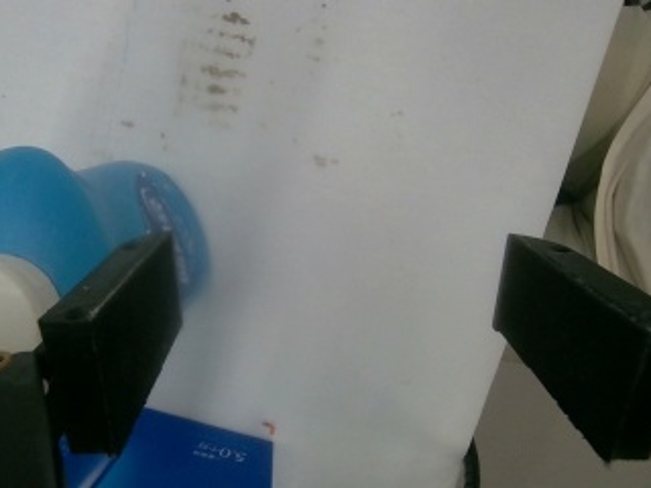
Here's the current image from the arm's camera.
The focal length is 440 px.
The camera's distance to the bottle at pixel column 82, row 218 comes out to 13.3 centimetres.
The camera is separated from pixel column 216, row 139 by 28.2 centimetres.
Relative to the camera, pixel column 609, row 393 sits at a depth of 7.6 centimetres.
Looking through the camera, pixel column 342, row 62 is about 28.5 centimetres away.
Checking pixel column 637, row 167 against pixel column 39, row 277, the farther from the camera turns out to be pixel column 637, row 167.
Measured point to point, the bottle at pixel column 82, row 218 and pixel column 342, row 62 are 20.7 centimetres apart.
